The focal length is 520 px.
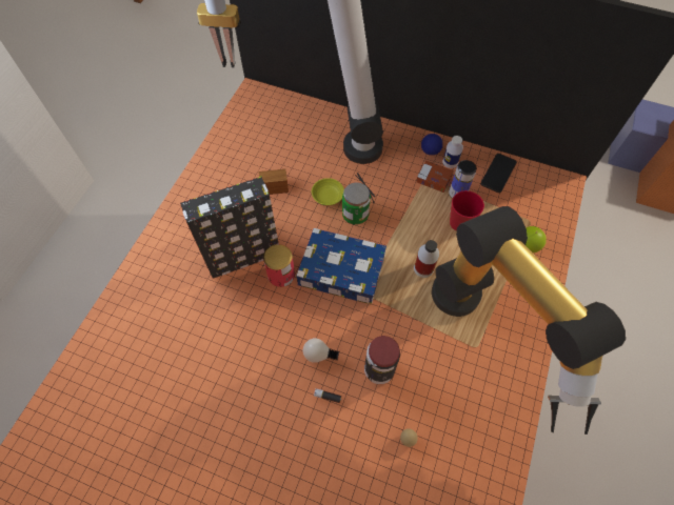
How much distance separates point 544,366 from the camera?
130.6 centimetres

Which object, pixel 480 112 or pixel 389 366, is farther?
pixel 480 112

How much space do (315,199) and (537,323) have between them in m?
0.696

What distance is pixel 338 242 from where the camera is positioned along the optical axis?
1.406 m

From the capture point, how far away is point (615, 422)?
2.107 meters

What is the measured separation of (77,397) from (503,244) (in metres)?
1.056

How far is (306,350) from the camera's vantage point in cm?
127.1

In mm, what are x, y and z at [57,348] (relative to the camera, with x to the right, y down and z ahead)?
(-1205, 415, 2248)

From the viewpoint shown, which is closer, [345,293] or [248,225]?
[248,225]

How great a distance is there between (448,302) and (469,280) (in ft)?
0.451

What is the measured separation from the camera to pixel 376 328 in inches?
53.27

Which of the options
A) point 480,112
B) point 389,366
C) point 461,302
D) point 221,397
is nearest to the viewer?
point 389,366

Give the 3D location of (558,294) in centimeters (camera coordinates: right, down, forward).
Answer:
(43.6, 8.2, 102.7)

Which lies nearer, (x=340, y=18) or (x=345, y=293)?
(x=340, y=18)

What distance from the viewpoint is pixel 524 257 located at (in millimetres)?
1050

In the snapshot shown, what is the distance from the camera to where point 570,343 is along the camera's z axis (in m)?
1.001

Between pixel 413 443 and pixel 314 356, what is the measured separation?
30.3 cm

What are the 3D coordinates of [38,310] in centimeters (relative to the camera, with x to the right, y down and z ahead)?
(-133.5, 26.1, 233.3)

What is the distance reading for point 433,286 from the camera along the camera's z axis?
54.14 inches

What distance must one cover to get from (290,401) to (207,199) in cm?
52.0

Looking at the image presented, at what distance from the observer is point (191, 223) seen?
1179 millimetres

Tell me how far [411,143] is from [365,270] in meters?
0.514

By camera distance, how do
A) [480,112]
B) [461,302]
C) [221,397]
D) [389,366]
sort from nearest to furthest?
[389,366] < [221,397] < [461,302] < [480,112]
